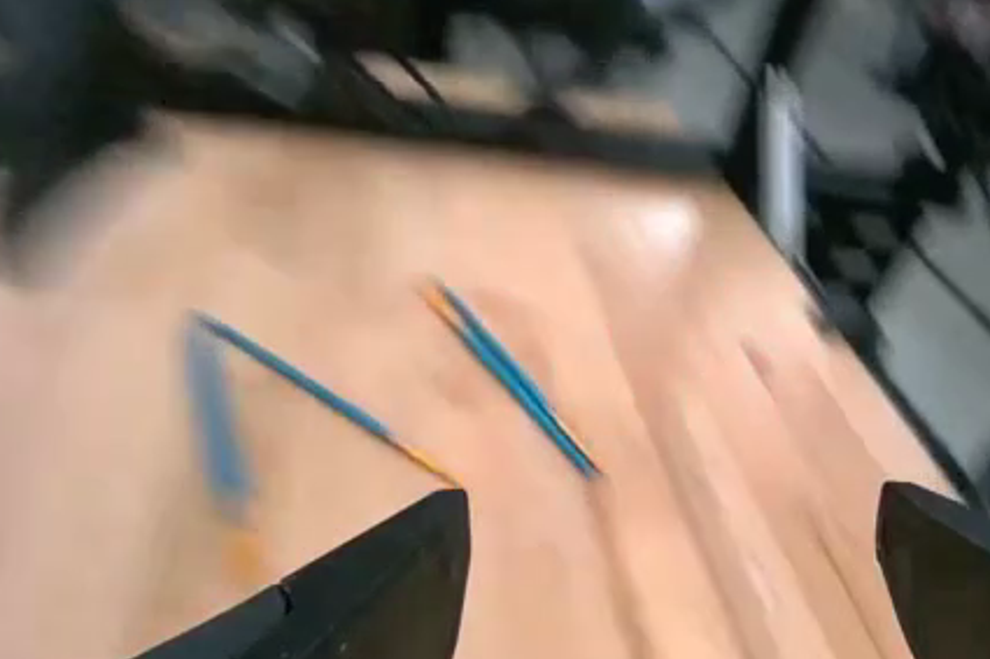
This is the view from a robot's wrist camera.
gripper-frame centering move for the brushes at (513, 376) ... left: 6.0 cm and down: 9.0 cm
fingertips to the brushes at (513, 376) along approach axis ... 30.6 cm
